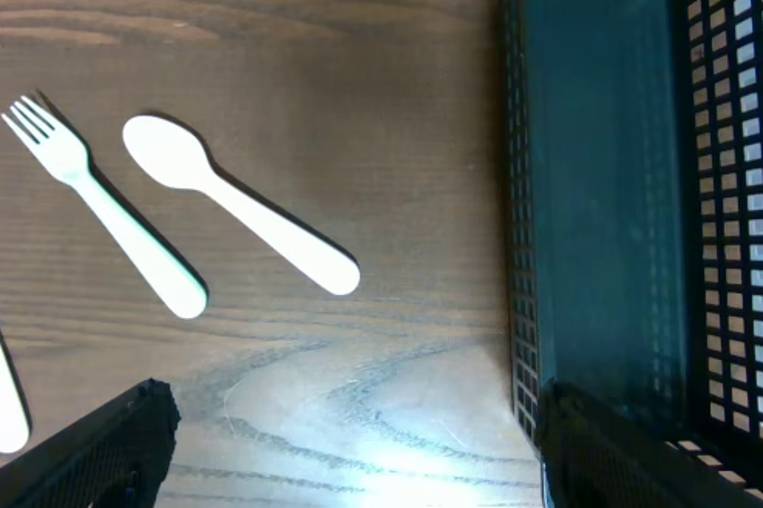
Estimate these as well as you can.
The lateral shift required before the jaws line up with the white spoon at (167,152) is 10.8 cm to the left.
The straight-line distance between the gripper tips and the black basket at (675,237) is 27.4 cm.
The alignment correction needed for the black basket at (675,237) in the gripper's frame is 19.0 cm to the right and 5.9 cm down.
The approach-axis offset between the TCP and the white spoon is 21.4 cm.
